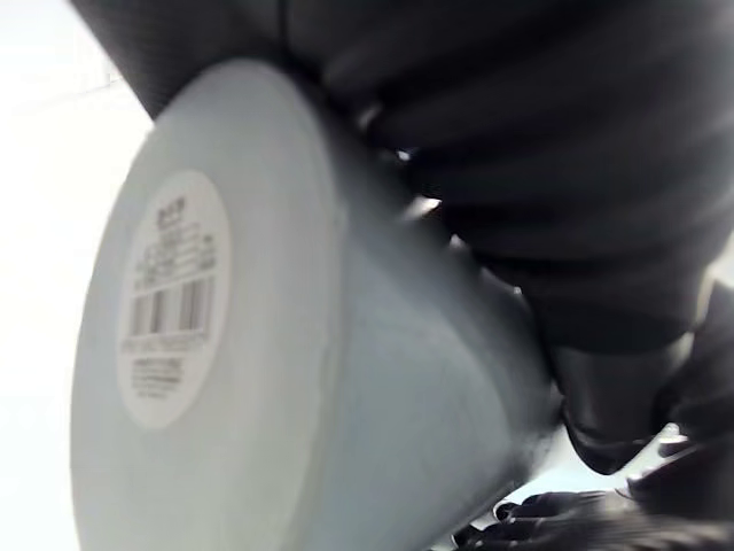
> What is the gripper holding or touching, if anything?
The black ribbed fingers are touching a pale grey-blue, cup-like object.
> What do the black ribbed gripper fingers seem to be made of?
Rubber or flexible plastic
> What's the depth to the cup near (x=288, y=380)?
~1.9 in
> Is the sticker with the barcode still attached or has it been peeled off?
It is still attached and lying flat on the surface.
